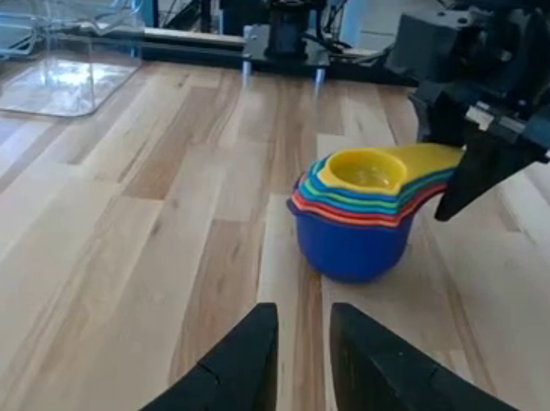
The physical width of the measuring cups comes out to 8 cm.
